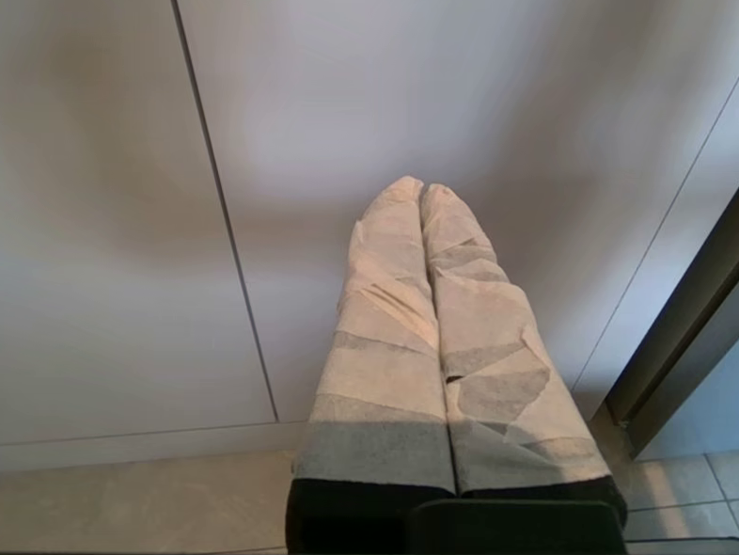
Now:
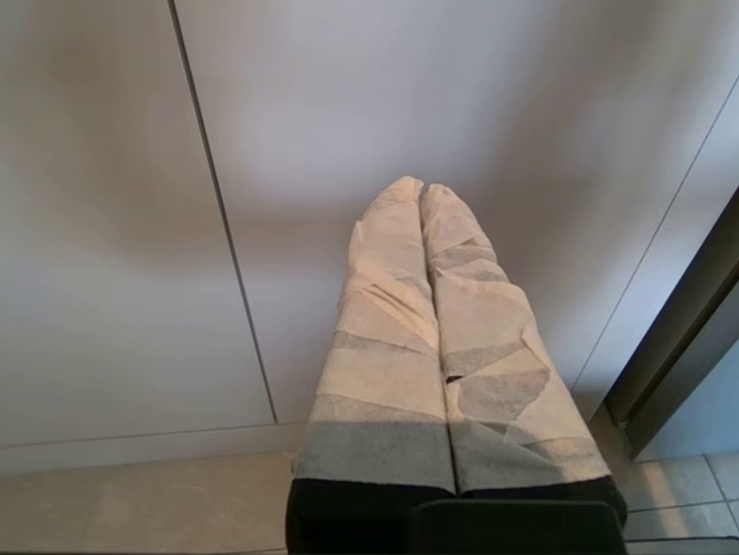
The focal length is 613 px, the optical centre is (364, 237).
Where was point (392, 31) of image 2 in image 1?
[393, 31]
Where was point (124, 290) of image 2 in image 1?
[126, 289]
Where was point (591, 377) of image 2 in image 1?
[592, 377]
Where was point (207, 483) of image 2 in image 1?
[208, 481]
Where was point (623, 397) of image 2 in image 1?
[624, 397]
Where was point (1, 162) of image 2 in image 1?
[3, 161]
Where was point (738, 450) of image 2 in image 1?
out of view
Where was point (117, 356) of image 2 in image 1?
[119, 354]
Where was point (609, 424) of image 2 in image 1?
[610, 424]
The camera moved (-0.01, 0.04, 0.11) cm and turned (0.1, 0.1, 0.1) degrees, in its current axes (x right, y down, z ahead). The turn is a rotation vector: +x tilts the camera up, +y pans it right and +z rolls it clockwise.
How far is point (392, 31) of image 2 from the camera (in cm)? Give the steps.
In image 1: (393, 31)
Lens distortion: small
Without the rotation = (393, 31) rotated by (-0.1, -0.1, -0.1) degrees = (392, 32)
Shift in y = 32 - 31 = 1 px, too small to triangulate
Estimated depth ~ 43.7 cm
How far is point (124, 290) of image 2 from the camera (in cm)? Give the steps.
In image 1: (126, 289)
Lens distortion: small
Without the rotation = (126, 289) rotated by (-0.1, -0.1, -0.1) degrees = (125, 291)
Shift in x = 125 - 124 = 1 px, too small to triangulate
Estimated depth ~ 61.9 cm
